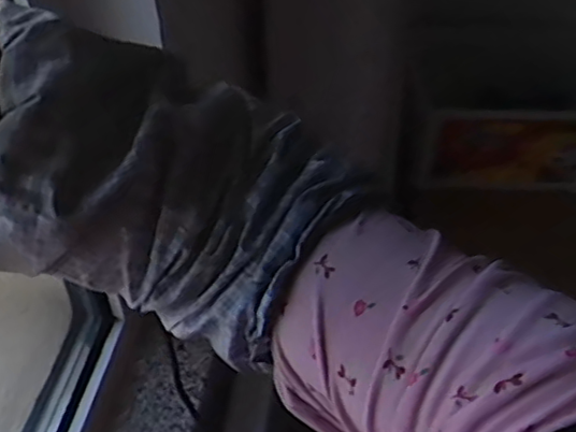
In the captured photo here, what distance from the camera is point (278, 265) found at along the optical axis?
306 millimetres

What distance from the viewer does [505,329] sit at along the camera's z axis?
25.8 cm

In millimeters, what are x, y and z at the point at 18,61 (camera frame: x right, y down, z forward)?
(-103, -59, 261)

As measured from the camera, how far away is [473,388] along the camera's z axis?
251 millimetres

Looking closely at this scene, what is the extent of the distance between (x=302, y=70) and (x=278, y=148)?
2.411ft

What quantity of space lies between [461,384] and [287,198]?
11.0 cm

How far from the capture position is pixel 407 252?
0.297 m

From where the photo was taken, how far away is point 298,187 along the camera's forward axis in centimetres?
31.0

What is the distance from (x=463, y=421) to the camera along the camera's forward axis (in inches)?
9.82

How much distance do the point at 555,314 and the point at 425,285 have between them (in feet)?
0.162

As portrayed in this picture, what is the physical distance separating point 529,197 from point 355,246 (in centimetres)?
91.5

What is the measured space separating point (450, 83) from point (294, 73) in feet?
0.949

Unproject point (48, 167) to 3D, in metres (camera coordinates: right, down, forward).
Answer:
(-0.091, -0.019, 0.260)

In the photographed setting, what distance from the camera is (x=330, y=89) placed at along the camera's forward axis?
1044mm

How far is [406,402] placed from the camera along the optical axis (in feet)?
0.873

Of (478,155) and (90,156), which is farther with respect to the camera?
(478,155)

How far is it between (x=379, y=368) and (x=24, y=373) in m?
0.569

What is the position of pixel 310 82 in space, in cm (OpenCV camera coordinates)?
(3.3, -20.2, 104.1)

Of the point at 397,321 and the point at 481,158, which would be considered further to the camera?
the point at 481,158

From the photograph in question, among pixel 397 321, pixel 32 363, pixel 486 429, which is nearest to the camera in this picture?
pixel 486 429

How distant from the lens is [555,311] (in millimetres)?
262

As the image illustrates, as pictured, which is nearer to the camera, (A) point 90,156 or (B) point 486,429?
(B) point 486,429

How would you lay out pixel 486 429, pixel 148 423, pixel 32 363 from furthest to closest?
pixel 32 363 → pixel 148 423 → pixel 486 429
